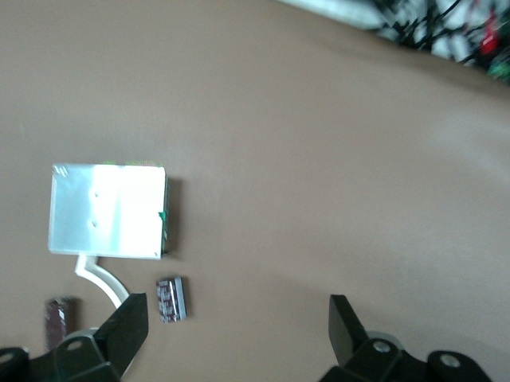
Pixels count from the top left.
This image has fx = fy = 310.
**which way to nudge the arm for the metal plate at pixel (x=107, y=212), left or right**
left

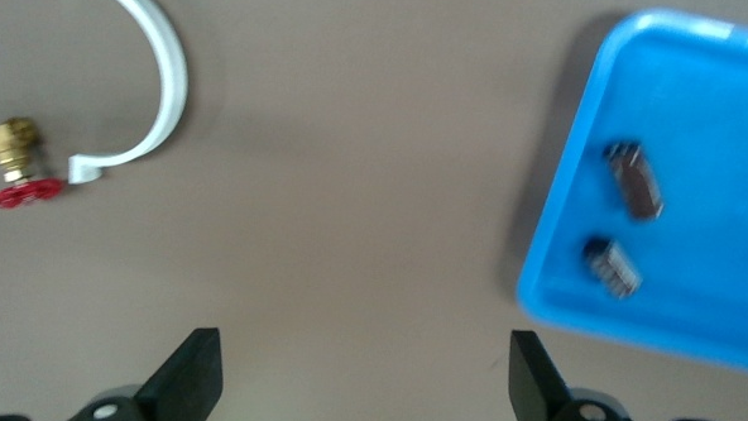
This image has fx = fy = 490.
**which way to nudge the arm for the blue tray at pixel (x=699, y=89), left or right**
right

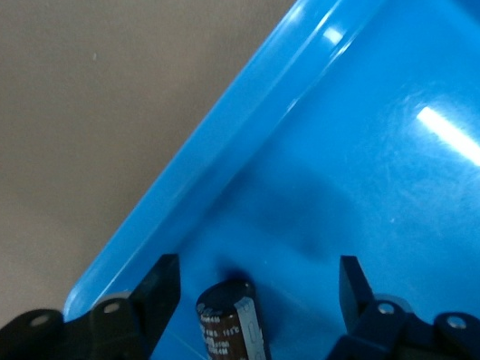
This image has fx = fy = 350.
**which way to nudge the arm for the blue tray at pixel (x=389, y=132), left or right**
right

